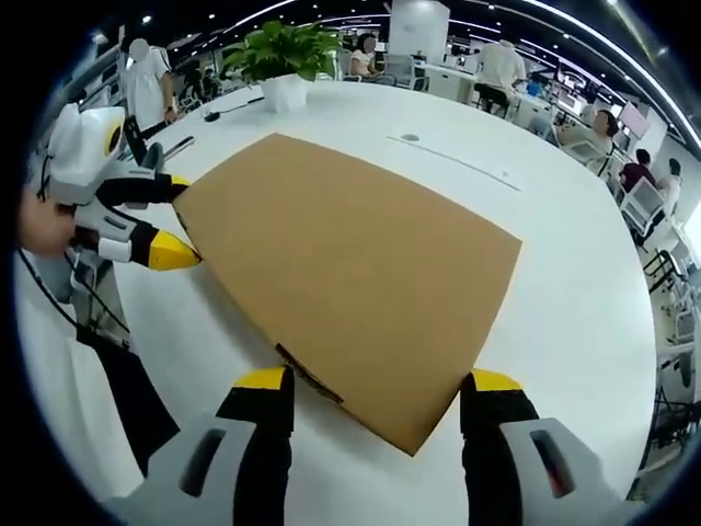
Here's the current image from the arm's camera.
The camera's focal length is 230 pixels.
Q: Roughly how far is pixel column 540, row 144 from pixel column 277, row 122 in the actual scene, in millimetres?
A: They're about 876 millimetres apart.
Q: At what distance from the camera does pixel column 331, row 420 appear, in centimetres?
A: Roughly 15.4 centimetres from the viewpoint.
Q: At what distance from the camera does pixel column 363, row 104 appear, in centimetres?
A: About 59.3 centimetres from the camera.
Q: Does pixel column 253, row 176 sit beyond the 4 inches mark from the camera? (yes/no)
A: yes
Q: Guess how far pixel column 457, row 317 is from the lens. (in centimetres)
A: 10.7 centimetres or so.
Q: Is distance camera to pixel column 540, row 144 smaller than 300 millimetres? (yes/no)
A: no
